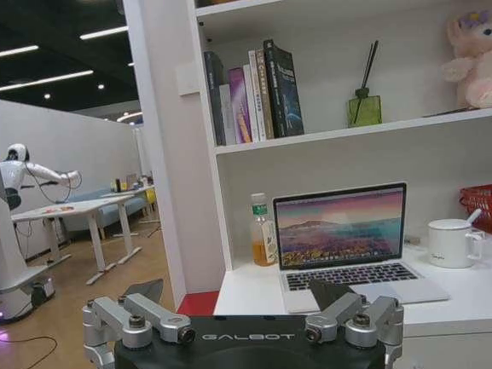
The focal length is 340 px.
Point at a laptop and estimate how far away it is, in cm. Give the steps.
Pixel: (341, 236)
Edges: (352, 189), (365, 295)
Apparent size = sqrt((365 - 352)^2 + (295 - 189)^2) = 107 px
Physical size ≈ 22.2 cm
Distance = focal length * physical size / apparent size = 340 * 22.2 / 107 = 70.5 cm
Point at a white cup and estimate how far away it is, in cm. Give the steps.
Pixel: (454, 246)
Edges: (456, 219), (456, 268)
Apparent size = 268 - 219 = 49 px
Physical size ≈ 10.8 cm
Distance = focal length * physical size / apparent size = 340 * 10.8 / 49 = 74.9 cm
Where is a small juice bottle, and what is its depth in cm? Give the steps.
Pixel: (263, 236)
Edges: (259, 194), (266, 265)
Apparent size = sqrt((266 - 259)^2 + (265 - 194)^2) = 71 px
Physical size ≈ 19.5 cm
Distance = focal length * physical size / apparent size = 340 * 19.5 / 71 = 93.4 cm
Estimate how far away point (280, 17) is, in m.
0.89
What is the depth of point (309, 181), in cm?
107.9
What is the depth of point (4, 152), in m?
4.03
